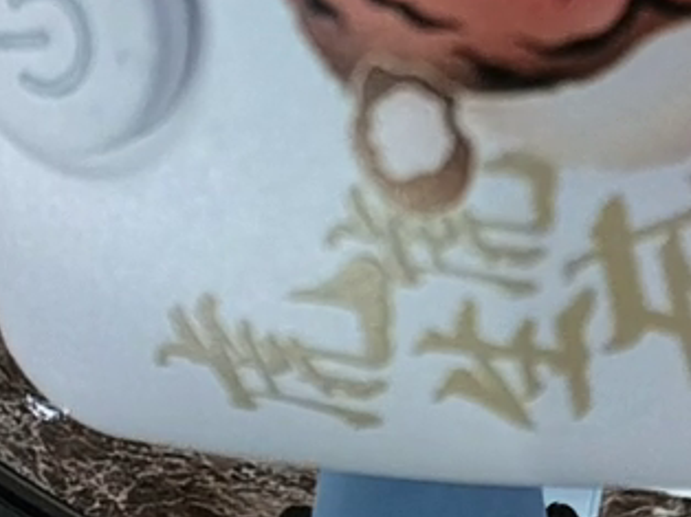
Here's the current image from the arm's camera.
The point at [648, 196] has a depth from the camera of 0.03 m.
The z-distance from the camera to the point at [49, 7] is 0.03 m.
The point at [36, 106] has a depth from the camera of 0.04 m.
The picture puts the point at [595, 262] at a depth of 0.03 m.
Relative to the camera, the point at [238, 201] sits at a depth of 0.04 m.
